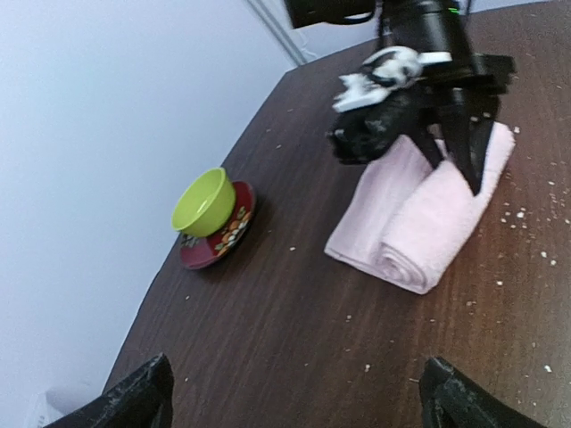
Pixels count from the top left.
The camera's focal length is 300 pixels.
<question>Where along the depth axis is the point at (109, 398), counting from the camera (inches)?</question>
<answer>2.4</answer>
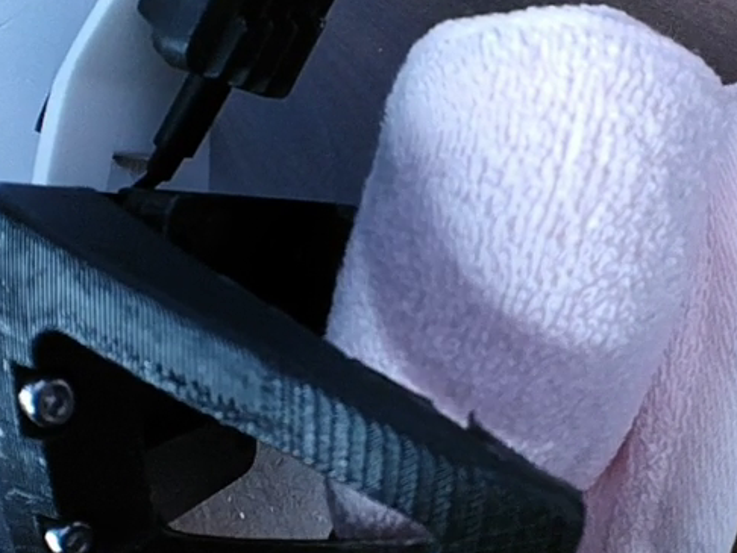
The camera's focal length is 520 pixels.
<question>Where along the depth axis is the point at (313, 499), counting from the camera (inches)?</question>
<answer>6.1</answer>
